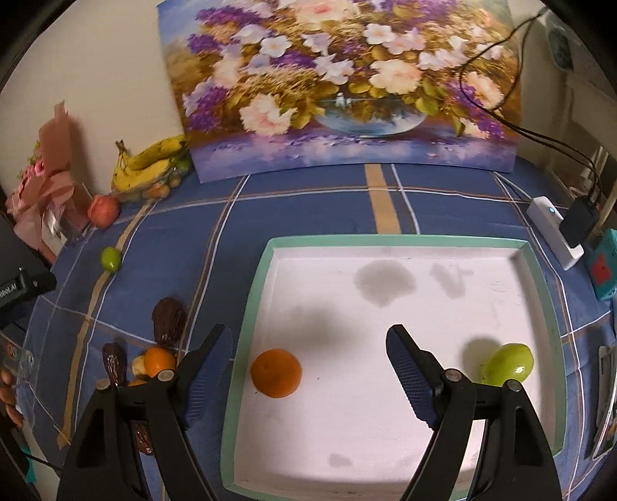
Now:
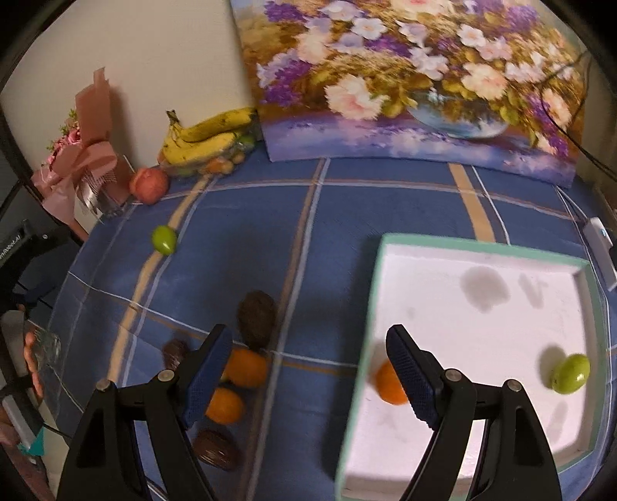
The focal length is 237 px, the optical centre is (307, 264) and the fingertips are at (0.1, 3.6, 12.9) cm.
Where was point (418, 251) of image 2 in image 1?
[308, 252]
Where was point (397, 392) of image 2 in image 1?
[277, 385]
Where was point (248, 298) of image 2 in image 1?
[159, 304]
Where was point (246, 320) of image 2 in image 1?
[156, 321]
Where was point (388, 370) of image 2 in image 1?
[267, 365]
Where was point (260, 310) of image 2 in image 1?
[166, 314]
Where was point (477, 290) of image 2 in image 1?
[375, 285]
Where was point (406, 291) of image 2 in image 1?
[294, 291]
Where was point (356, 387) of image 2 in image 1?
[231, 380]
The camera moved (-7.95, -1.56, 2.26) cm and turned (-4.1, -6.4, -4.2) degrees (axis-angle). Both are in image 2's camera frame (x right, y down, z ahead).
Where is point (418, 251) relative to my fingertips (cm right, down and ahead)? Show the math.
Match in image 1: (308, 252)
Lens distortion: too large to triangulate
Depth by eye ~ 21.2 cm
Right of the camera ~ 10.8 cm
Down from the camera ~ -1.2 cm
From the fingertips = (right, down, depth) - fingertips = (10.8, -1.2, 21.2) - (0.1, 3.6, 12.9) = (10.7, -4.8, 8.3) cm
Between the fingers? no
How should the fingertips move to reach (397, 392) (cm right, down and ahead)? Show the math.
Match in image 1: (277, 385)
Lens distortion: too large to triangulate
Depth by eye ~ 13.9 cm
Right of the camera ~ 6.2 cm
Down from the camera ~ 8.9 cm
From the fingertips = (right, down, depth) - fingertips = (6.2, 8.9, 13.9) - (0.1, 3.6, 12.9) = (6.1, 5.3, 1.0) cm
Between the fingers? no
